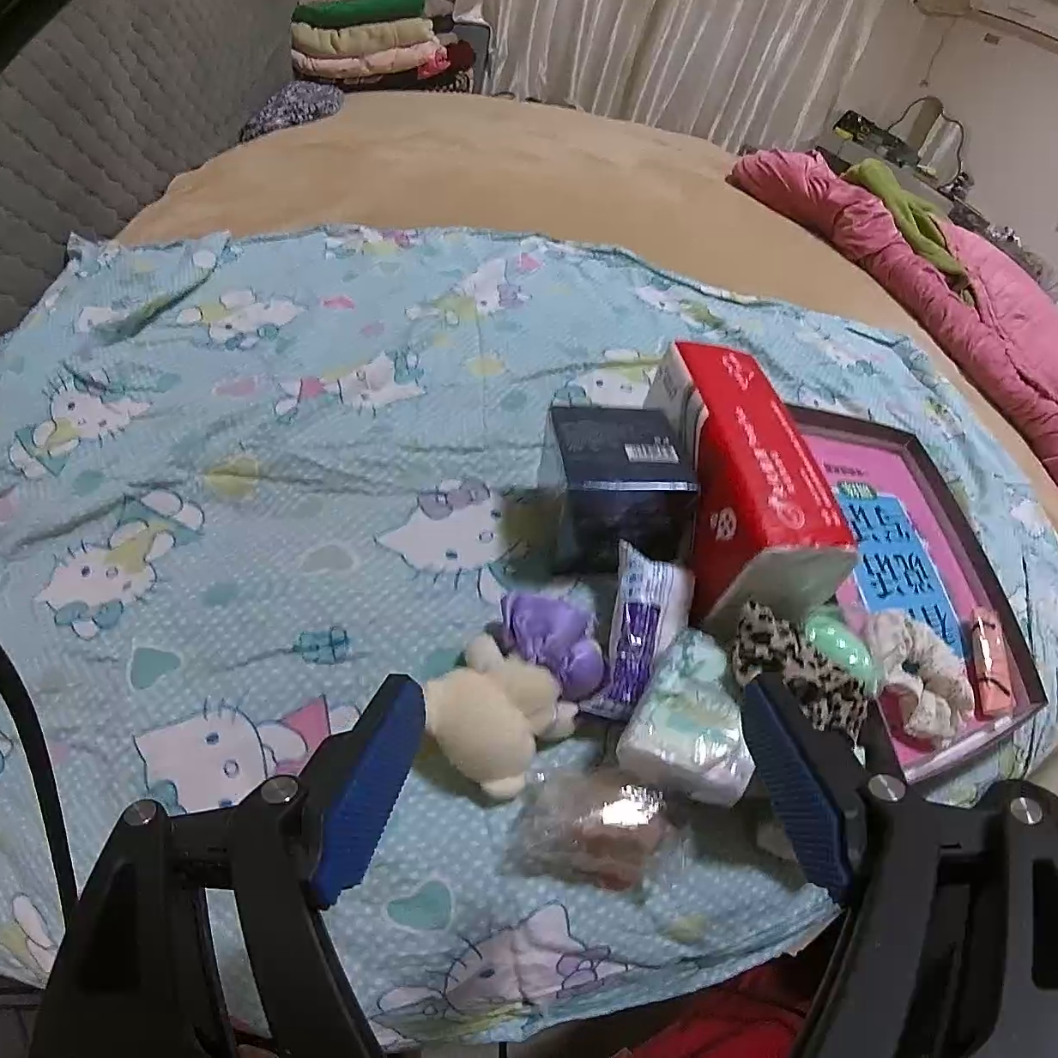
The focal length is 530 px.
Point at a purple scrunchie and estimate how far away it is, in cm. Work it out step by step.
Pixel: (547, 630)
Edge pixels: (505, 596), (602, 676)
Size in pixels = sqrt((602 - 505)^2 + (676 - 596)^2) = 126 px
Actual size ≈ 6.1 cm
Distance = focal length * actual size / size in pixels = 530 * 6.1 / 126 = 25.7 cm
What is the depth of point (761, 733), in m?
0.103
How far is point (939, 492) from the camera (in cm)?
43.2
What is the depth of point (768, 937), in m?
0.216
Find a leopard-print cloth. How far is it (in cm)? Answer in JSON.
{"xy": [832, 699], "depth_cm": 20.9}
